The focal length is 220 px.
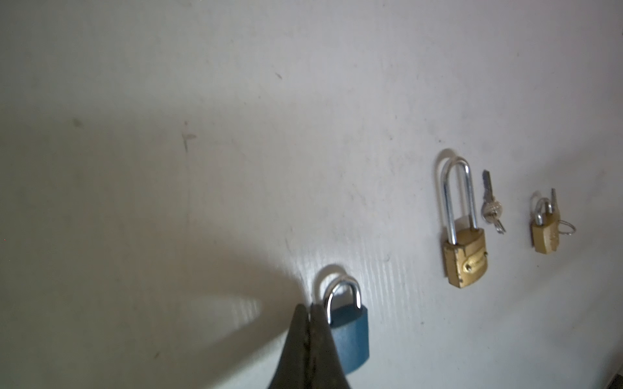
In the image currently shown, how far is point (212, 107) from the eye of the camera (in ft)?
0.258

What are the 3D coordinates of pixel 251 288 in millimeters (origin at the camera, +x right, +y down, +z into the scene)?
(-25, 37, 90)

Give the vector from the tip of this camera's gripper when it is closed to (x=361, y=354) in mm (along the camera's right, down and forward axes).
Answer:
(25, 21, 10)

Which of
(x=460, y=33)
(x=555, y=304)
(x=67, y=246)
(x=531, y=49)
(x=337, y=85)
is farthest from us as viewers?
(x=555, y=304)

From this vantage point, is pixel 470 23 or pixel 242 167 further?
pixel 470 23

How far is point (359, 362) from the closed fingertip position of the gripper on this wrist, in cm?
3.5

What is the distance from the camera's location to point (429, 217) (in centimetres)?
13.0

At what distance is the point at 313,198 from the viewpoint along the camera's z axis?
0.098m

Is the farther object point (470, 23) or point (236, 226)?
point (470, 23)

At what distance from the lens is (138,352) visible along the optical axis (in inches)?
2.98

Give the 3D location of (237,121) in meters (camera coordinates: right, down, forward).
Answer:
(-0.028, -0.026, 0.082)

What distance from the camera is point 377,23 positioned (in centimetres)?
10.4

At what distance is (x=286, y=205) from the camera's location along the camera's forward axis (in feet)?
0.305

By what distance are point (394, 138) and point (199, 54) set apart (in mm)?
93

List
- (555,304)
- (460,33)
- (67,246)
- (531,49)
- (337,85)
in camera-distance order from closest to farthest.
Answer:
(67,246), (337,85), (460,33), (531,49), (555,304)

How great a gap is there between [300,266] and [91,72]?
95 millimetres

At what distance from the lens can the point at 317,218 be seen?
0.099 metres

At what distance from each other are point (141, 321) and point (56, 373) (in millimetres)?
24

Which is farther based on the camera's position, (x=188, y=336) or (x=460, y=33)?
(x=460, y=33)

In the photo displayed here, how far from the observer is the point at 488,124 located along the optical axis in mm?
146

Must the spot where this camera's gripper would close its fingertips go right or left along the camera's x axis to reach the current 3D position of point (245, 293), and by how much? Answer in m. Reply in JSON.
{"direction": "left", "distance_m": 0.026}

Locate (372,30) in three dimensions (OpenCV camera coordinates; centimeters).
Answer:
(2.9, -7.3, 10.3)

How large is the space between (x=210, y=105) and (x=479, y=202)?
0.172m

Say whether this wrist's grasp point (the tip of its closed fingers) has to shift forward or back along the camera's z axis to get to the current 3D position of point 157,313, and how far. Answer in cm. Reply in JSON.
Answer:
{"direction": "back", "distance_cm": 1.7}

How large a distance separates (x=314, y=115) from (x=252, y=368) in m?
0.105

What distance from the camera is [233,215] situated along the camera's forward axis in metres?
0.085

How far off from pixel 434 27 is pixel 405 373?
0.190 m
